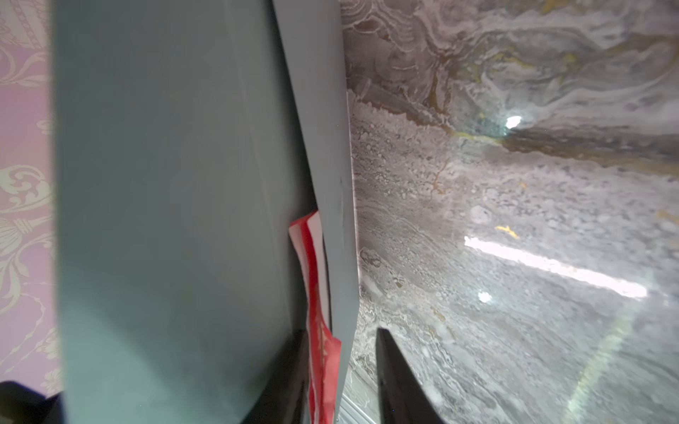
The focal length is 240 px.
Euclidean distance point (454, 393) to the red-and-white letter paper at pixel (315, 293) (centimeters): 17.9
d(point (495, 240), point (282, 381)) (centimeters): 12.1
direct distance point (435, 83)–point (603, 261) (centimeters): 10.5
lens-to-red-and-white letter paper at pixel (315, 293) distance (centimeters): 9.7
camera range to point (539, 153) (centimeters): 10.3
point (495, 240) z distance from camera (centimeters): 12.8
farther from camera (point (282, 381) vs point (603, 261)): point (603, 261)
